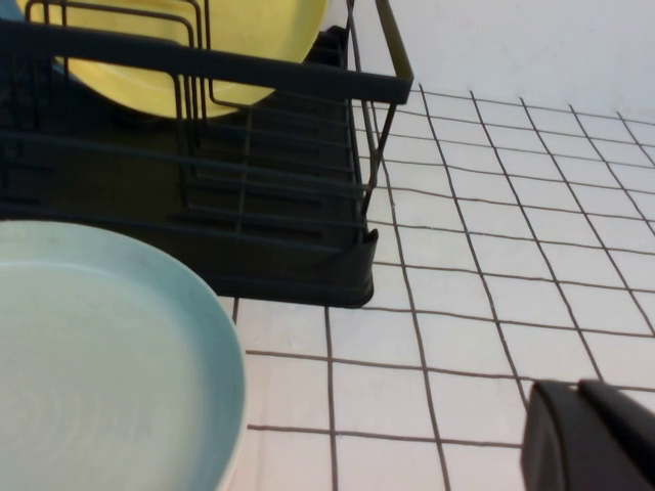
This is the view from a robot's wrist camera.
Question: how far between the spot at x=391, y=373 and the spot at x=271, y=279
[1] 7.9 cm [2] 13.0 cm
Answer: [1] 7.9 cm

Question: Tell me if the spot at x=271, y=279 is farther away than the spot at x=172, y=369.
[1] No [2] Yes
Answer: [2] Yes

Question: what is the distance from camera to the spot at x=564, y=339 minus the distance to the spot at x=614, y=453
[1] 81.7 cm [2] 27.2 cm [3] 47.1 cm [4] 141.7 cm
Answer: [2] 27.2 cm

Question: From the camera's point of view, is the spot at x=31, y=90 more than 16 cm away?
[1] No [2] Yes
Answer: [2] Yes

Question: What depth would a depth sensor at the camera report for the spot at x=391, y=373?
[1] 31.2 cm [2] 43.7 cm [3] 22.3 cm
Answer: [1] 31.2 cm

